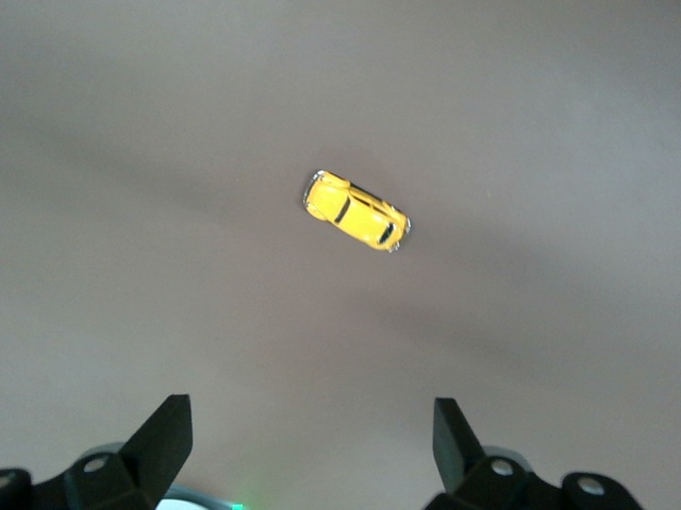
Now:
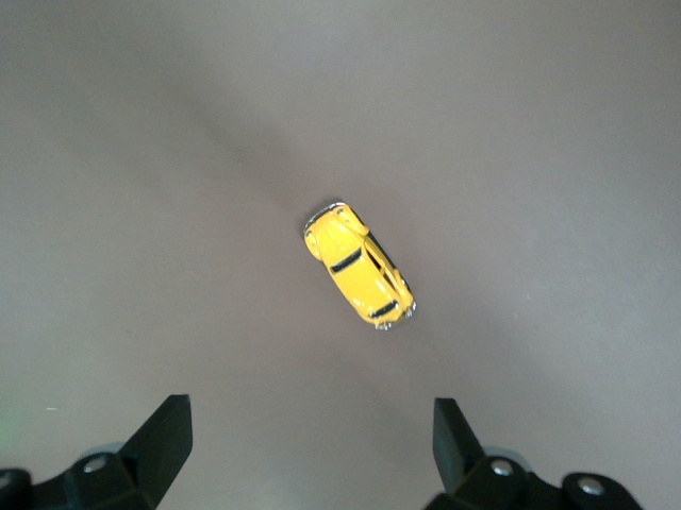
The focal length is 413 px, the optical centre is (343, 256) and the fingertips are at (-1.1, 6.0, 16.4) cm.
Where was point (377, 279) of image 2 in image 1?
[372, 214]
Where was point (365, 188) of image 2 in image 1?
[333, 153]
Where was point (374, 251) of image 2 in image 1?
[359, 194]
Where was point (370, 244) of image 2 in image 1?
[355, 191]
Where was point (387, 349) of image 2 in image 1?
[405, 263]
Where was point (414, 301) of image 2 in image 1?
[407, 217]
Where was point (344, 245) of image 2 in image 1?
[336, 201]
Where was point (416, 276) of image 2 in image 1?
[401, 200]
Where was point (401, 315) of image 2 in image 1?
[402, 232]
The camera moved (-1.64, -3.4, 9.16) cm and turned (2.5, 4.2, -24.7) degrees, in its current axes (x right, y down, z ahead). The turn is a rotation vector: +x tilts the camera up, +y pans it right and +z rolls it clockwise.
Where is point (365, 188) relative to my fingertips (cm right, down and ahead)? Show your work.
Match in image 1: (333, 153)
Lens distortion: small
Corrected for the turn = (333, 153) rotated by (-2.5, -4.2, 24.7) degrees = (344, 170)
Disparity in x = 344 - 365 = -21 px
Pixels from centre = 344 - 343 = 1 px
Depth = (focal length × move right - pixels from centre × move ahead) / disparity = (413 × (-1.64) - 1 × 9.16) / (-21) = (-677.32 - 9.16) / (-21) = -686.48 / (-21) = 32.7 cm
Right of the camera = (x - centre x) × depth / focal length = (365 - 343) × 32.7 / 413 = 1.7 cm
Down from the camera = (y - centre y) × depth / focal length = (188 - 256) × 32.7 / 413 = -5.4 cm
From the fingertips = (right, down, depth) - fingertips = (1.7, -5.4, 32.7) - (-1.1, 6.0, 16.4) = (2.8, -11.4, 16.3) cm
Would the fingertips close on that exact spot? no
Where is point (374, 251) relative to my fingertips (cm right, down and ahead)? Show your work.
Match in image 1: (359, 194)
Lens distortion: small
Corrected for the turn = (359, 194) rotated by (-2.5, -4.2, 24.7) degrees = (350, 218)
Disparity in y = 218 - 251 = -33 px
Pixels from centre = 218 - 256 = -38 px
Depth = (focal length × move down - pixels from centre × move ahead) / disparity = (413 × (-3.4) - (-38) × 9.16) / (-33) = (-1404.2 - (-348.08)) / (-33) = -1056.12 / (-33) = 32.0 cm
Right of the camera = (x - centre x) × depth / focal length = (374 - 343) × 32.0 / 413 = 2.4 cm
Down from the camera = (y - centre y) × depth / focal length = (251 - 256) × 32.0 / 413 = -0.4 cm
From the fingertips = (right, down, depth) - fingertips = (2.4, -0.4, 32.0) - (-1.1, 6.0, 16.4) = (3.5, -6.4, 15.6) cm
Would the fingertips close on that exact spot? no
